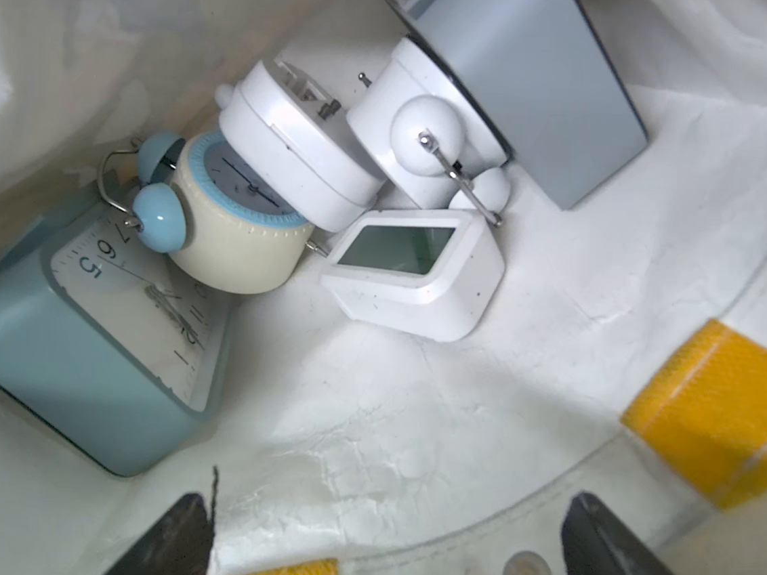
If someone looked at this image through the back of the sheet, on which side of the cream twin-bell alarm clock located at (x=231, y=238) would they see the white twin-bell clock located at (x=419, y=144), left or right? Left.
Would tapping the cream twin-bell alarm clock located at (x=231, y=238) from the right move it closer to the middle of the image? No.
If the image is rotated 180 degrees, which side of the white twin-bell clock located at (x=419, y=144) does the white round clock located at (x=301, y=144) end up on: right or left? Right.
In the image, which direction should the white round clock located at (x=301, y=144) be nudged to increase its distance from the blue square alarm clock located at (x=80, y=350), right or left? Right.
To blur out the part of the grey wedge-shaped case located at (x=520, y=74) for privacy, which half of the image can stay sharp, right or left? Left.
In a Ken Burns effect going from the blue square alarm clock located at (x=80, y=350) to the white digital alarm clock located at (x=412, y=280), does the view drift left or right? Right.
